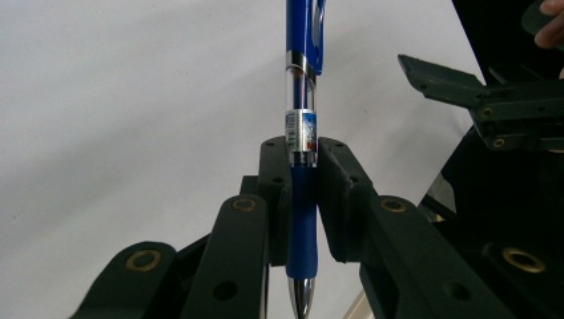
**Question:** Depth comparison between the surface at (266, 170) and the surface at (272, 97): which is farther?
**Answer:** the surface at (272, 97)

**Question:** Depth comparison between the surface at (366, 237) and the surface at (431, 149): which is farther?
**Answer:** the surface at (431, 149)

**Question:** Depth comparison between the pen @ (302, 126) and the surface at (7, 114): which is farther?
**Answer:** the surface at (7, 114)

